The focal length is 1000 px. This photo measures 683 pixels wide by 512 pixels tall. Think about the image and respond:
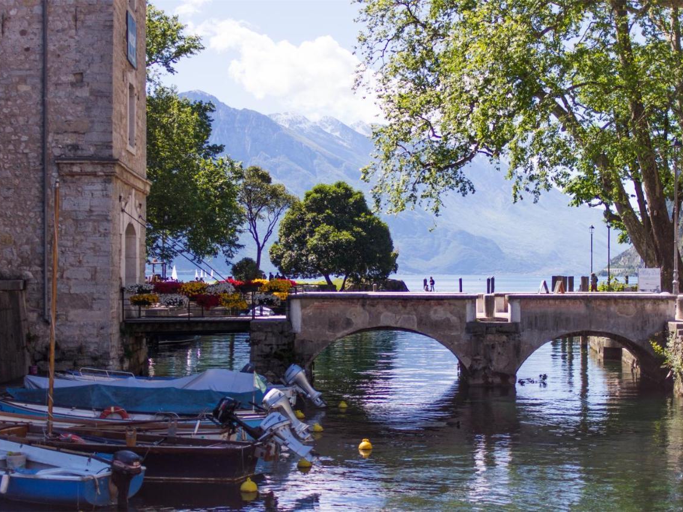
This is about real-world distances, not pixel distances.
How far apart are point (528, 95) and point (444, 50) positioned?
19.0 ft

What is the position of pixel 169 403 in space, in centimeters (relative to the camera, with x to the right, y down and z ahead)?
(-426, 365, 2477)

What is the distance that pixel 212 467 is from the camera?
2147 centimetres

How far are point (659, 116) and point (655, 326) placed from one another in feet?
33.0

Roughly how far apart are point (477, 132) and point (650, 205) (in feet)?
26.5

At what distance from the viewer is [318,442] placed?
2604cm

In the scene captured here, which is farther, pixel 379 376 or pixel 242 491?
pixel 379 376

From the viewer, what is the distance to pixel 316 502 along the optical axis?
2003cm

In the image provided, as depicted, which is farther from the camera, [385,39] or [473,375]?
[385,39]

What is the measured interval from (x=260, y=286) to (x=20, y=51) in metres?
11.8

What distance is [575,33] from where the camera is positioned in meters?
38.8

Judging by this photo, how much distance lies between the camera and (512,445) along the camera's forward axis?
25.9 metres

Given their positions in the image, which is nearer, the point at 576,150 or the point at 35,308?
the point at 35,308

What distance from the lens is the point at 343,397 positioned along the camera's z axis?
34034 mm

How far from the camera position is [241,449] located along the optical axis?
21.4 meters

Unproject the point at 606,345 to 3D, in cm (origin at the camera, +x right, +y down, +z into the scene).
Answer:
(1279, 432, 4790)

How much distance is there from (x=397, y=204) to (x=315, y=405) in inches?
527

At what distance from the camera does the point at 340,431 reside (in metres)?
27.6

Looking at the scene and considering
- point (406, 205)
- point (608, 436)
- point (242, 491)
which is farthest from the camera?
point (406, 205)

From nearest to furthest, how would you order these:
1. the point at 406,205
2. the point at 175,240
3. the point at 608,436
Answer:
the point at 608,436, the point at 406,205, the point at 175,240

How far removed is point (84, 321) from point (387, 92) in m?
19.5

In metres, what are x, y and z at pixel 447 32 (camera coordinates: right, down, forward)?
(4.58, -9.63, 42.87)

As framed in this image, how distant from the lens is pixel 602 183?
40995mm
